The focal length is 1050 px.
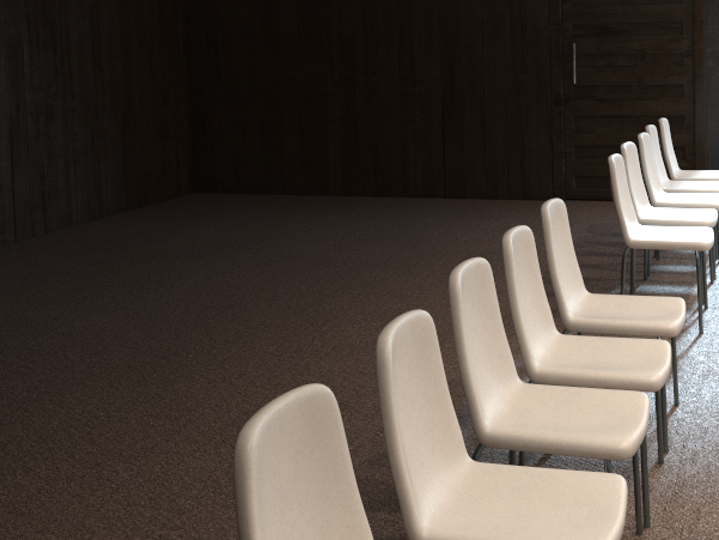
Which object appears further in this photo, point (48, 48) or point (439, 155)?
point (439, 155)

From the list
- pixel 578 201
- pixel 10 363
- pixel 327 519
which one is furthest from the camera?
pixel 578 201

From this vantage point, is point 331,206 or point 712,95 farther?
point 331,206

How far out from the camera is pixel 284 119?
10653 millimetres

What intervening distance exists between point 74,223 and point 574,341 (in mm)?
6624

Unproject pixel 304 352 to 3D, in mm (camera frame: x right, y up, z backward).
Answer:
(-271, -405, -5494)

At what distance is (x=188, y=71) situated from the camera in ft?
36.0

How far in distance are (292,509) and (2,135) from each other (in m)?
7.20

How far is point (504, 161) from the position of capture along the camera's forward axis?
9.85 m

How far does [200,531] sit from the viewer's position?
12.0ft

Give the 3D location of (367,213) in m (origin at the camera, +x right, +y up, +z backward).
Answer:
(0.08, 0.51, -9.50)

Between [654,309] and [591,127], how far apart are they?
5.57 m

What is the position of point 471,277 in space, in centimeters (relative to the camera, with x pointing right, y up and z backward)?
(34, -2, -322)

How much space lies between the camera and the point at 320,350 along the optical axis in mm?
5521

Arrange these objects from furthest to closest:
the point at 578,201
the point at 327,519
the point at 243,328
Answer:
the point at 578,201 → the point at 243,328 → the point at 327,519

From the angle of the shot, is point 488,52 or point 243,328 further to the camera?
point 488,52

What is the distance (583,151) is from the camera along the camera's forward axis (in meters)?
9.59

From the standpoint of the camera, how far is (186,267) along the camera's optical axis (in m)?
7.63

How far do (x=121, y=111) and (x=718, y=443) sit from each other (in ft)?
23.9

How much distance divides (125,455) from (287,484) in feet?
7.67

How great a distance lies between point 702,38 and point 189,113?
208 inches

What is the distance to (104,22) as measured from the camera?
9.65 metres

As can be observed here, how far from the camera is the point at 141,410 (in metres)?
4.81
